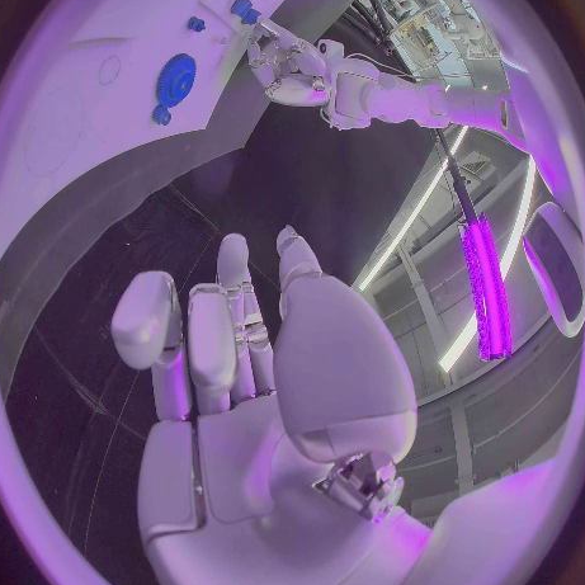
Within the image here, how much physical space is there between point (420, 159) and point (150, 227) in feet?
6.617

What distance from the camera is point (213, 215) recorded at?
86.3cm

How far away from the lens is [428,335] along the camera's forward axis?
2013 mm

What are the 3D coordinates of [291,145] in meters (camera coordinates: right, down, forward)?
(-0.002, -0.694, 0.868)

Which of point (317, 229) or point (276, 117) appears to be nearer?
point (276, 117)

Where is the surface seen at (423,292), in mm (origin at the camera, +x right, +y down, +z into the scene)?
(1862, 0, 2038)

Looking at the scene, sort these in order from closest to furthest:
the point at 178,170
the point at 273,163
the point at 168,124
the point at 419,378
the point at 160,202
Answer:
the point at 168,124
the point at 178,170
the point at 160,202
the point at 273,163
the point at 419,378

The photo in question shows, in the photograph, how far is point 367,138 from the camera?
3.146 feet

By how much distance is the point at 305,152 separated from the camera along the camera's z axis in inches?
35.84

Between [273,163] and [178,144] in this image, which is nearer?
[178,144]

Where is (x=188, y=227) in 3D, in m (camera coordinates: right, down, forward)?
(-0.498, -0.251, 0.709)

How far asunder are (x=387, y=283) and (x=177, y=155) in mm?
3567

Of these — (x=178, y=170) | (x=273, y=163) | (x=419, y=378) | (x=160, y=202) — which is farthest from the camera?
(x=419, y=378)

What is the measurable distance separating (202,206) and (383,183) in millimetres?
1298

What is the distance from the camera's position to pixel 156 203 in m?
0.594

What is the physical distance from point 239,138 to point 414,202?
409.9 cm

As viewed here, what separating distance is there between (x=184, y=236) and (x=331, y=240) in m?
0.964

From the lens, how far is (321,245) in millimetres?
1218

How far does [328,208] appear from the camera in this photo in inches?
43.71

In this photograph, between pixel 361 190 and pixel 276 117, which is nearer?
pixel 276 117

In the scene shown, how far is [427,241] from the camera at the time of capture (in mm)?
2839

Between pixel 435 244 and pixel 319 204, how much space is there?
2.356 m

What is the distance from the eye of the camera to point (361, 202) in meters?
1.161
